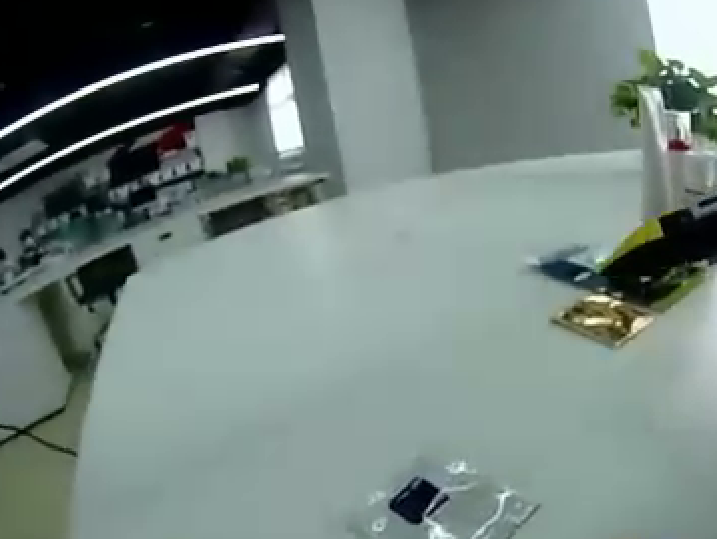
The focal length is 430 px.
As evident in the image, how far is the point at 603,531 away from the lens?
12.0cm

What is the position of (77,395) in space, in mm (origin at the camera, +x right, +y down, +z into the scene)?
(-1783, 656, 2159)

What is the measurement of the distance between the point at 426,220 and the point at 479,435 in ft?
1.689

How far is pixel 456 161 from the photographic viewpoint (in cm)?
354.1

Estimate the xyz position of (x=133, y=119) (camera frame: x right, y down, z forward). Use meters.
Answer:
(-2.586, -1.847, 4.235)

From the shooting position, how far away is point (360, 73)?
2.720m

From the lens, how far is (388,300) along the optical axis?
1.266ft

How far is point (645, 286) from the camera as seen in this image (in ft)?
1.022

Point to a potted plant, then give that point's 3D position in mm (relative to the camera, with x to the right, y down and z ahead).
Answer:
[673,85], at (786, -548, 826)

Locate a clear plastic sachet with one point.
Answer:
(444, 517)

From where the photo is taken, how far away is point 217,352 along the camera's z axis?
35.6 cm

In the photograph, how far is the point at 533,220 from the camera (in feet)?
1.911

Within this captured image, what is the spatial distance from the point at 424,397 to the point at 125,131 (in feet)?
16.939

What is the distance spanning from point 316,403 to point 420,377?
6.7 cm

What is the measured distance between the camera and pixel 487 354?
264 mm

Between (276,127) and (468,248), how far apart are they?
4946 millimetres

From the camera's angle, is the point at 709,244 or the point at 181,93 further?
the point at 181,93

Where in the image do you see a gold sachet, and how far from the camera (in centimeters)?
(603,320), 27.3 centimeters

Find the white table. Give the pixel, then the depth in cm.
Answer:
(308,340), 34.0 cm

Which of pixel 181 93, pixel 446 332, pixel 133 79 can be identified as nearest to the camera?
pixel 446 332

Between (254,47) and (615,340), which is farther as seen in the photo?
(254,47)
